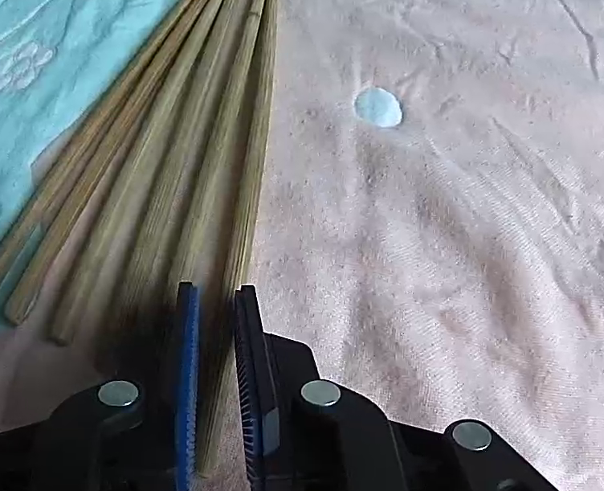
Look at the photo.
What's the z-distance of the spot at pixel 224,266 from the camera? 14.8 cm or so.
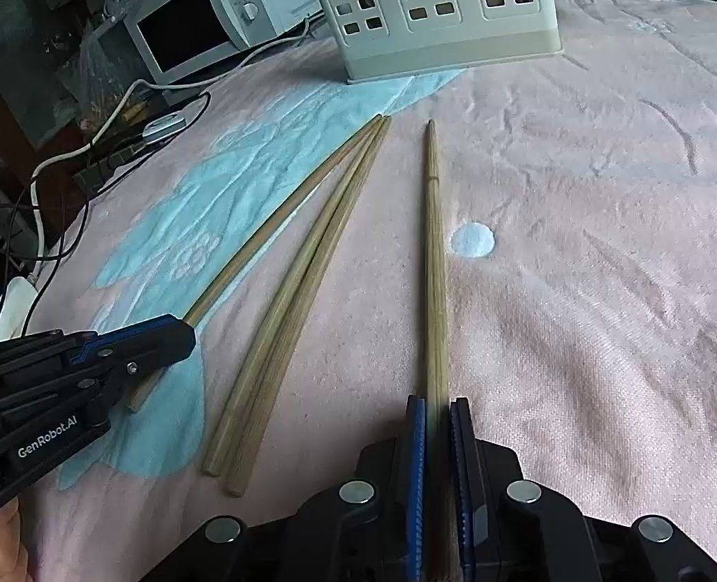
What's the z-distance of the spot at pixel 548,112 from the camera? 22.1 cm or so.
